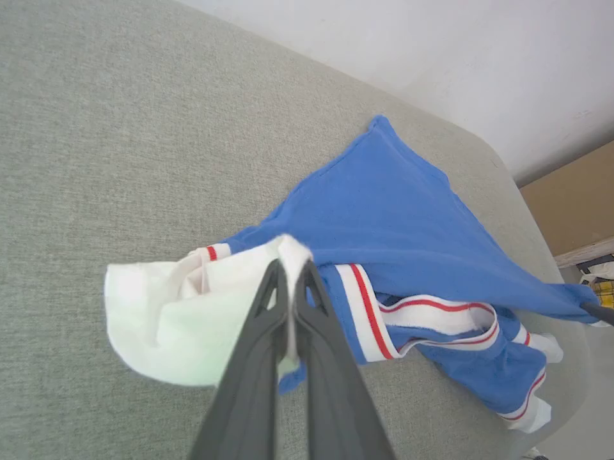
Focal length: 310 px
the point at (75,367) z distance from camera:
5.5 in
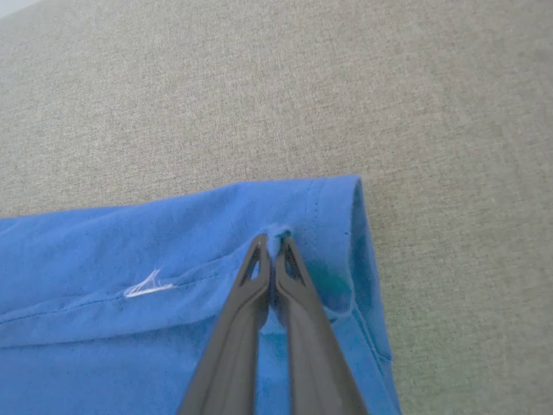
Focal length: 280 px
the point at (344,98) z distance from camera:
6.3 in
